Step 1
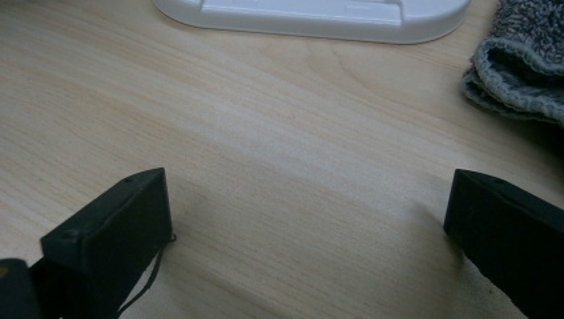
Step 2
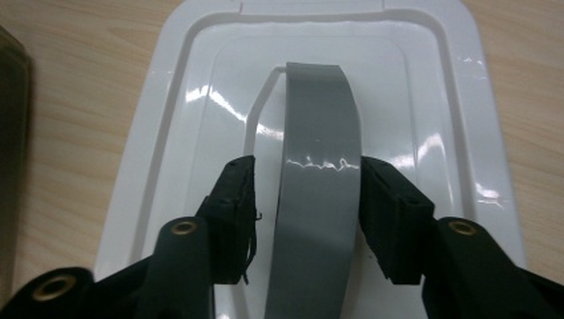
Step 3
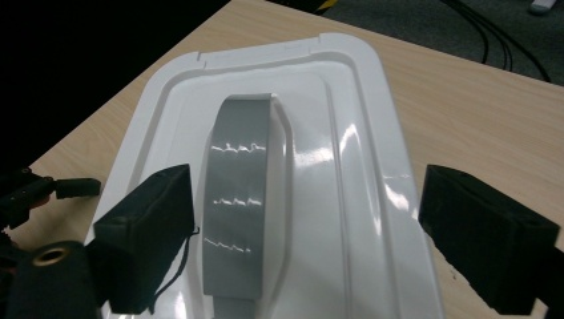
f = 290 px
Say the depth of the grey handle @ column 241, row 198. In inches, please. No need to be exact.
Around 5 inches
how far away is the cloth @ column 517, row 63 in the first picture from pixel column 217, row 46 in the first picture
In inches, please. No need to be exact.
Around 5 inches
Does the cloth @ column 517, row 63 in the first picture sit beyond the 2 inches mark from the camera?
Yes
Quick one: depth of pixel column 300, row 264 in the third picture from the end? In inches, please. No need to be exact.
Around 4 inches
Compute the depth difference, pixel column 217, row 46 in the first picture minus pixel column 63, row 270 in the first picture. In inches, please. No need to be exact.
Around 3 inches
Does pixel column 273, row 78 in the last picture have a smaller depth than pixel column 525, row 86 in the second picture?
No
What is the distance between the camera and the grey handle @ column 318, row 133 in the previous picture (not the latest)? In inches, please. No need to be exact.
Around 3 inches
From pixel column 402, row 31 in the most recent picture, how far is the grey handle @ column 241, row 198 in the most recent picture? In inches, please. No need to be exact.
Around 57 inches
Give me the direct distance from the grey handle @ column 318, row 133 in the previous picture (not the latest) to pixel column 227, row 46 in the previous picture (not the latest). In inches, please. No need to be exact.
Around 5 inches
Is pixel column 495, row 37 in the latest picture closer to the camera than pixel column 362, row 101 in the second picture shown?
No
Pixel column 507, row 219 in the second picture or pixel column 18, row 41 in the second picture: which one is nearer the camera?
Pixel column 507, row 219 in the second picture
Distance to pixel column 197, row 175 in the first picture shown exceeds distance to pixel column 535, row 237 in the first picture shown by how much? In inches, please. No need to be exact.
Around 2 inches
